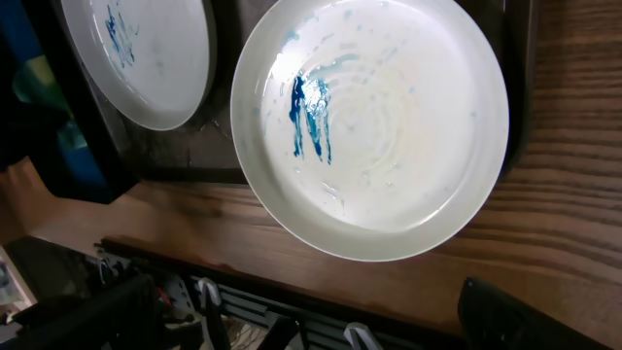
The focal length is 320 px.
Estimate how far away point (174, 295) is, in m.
0.44
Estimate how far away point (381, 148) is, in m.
0.21
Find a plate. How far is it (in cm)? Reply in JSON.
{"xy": [370, 118], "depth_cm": 21.1}
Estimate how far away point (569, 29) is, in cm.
15.5
